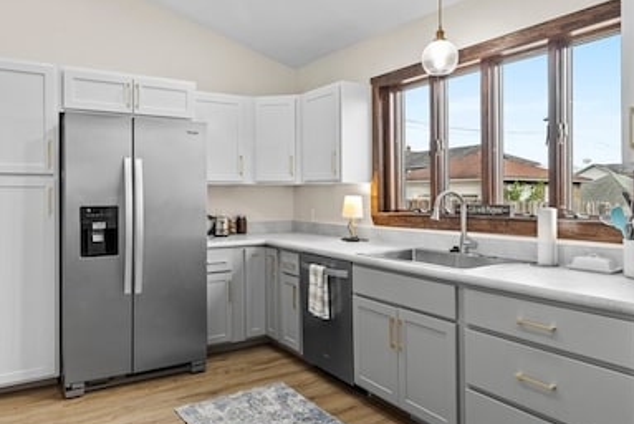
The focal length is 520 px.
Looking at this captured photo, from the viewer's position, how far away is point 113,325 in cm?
336

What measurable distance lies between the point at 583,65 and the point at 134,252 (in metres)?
2.89

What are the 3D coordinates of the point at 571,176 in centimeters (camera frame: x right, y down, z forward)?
(141, -20, 289)

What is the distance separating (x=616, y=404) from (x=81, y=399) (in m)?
2.90

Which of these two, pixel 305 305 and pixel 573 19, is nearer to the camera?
pixel 573 19

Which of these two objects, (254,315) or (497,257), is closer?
(497,257)

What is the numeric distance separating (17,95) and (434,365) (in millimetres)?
2909

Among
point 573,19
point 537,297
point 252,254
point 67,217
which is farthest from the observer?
point 252,254

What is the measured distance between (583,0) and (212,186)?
3.20m

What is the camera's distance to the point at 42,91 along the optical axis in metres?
3.20

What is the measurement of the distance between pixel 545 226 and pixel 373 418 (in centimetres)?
141

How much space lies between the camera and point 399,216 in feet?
12.9

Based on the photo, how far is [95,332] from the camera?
3316mm

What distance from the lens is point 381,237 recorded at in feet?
13.1

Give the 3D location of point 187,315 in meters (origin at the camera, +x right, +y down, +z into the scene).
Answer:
(-0.91, 0.72, 3.63)

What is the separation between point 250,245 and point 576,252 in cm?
235

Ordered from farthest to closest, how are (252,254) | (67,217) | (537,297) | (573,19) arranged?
1. (252,254)
2. (67,217)
3. (573,19)
4. (537,297)

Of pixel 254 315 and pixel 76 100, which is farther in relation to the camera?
pixel 254 315

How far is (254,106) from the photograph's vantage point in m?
4.50

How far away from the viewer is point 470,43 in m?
3.26

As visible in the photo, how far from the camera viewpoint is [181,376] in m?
3.61

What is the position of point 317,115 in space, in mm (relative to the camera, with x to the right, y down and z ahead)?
(-4, -803, 4230)

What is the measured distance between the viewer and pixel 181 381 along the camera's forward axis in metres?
3.52
